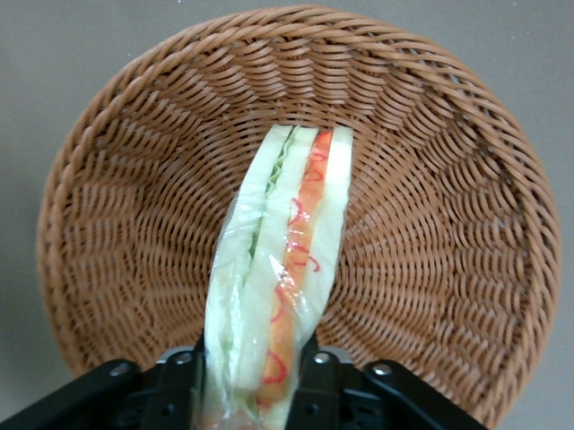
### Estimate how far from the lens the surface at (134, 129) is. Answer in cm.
The depth is 20.0cm.

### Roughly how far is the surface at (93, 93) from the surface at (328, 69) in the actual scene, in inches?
roughly 6.3in

